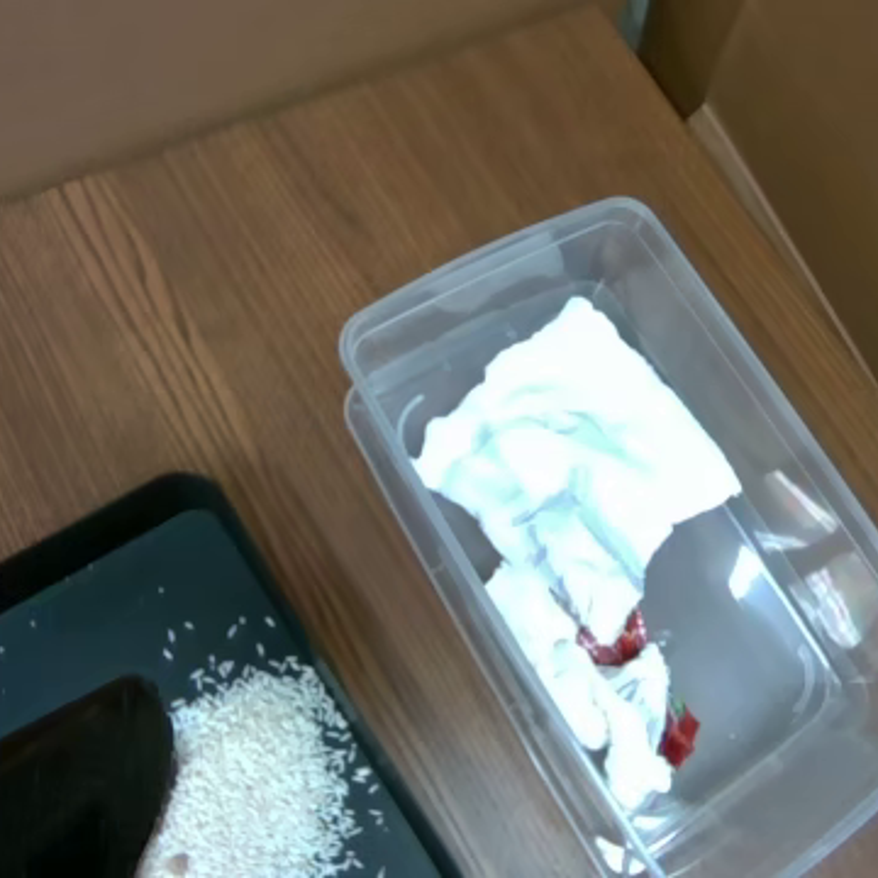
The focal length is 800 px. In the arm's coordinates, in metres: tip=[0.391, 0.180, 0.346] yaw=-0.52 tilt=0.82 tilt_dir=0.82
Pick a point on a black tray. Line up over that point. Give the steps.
Black tray: pixel (69, 613)
Going straight down, the gripper lands at: (392, 717)
Gap right in the picture ≈ -0.164 m
Gap up in the picture ≈ 0.048 m
Picture right, in the arm's axes = (cos(yaw), sin(yaw)) = (cos(-0.52), sin(-0.52)) = (0.868, -0.497)
Picture up, in the arm's axes = (-sin(yaw), cos(yaw)) = (0.497, 0.868)
Move = gap right × picture right + gap up × picture up = -0.164 × (0.868, -0.497) + 0.048 × (0.497, 0.868) = (-0.118, 0.123) m
New position = tip + move = (0.391, 0.180) + (-0.118, 0.123) = (0.273, 0.303) m
Distance to move = √((-0.118)² + 0.123²) = 0.170 m
Already lined up (within 0.02 m)? 0.170 ≥ 0.02, so no
